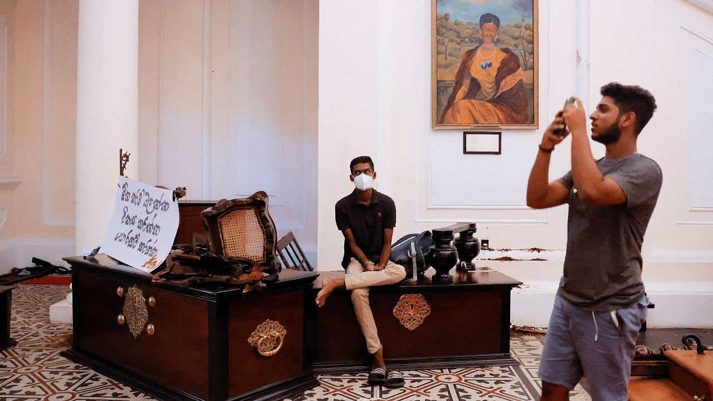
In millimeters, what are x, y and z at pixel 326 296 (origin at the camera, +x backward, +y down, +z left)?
(-3816, 673, 214)

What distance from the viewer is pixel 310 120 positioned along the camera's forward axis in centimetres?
710

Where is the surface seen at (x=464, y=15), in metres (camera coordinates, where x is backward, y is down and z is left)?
(-5.41, -1.85, -1.08)

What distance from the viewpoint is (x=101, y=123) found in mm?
5156

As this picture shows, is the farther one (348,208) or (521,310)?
(521,310)

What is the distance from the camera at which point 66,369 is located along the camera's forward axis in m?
3.95

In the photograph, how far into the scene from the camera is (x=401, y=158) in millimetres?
5480

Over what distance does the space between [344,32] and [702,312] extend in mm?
4500

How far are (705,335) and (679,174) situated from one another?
1.59 metres

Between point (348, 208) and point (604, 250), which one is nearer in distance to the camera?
point (604, 250)

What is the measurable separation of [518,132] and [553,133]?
3.61 m

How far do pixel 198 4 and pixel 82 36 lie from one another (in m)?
2.24

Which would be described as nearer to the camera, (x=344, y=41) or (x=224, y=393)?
(x=224, y=393)

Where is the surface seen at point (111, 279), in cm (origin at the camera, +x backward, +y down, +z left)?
(-384, 56, 173)

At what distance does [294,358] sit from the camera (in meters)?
3.57

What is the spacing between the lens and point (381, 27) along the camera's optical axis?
5.37 m

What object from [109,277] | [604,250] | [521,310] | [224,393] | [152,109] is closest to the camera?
[604,250]

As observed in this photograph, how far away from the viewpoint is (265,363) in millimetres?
3381

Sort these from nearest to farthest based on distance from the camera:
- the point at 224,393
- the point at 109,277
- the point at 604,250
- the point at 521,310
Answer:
the point at 604,250
the point at 224,393
the point at 109,277
the point at 521,310

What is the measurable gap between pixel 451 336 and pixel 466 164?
2.00 meters

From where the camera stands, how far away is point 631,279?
2.03m

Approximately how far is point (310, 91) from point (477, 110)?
249 centimetres

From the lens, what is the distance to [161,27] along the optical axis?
716cm
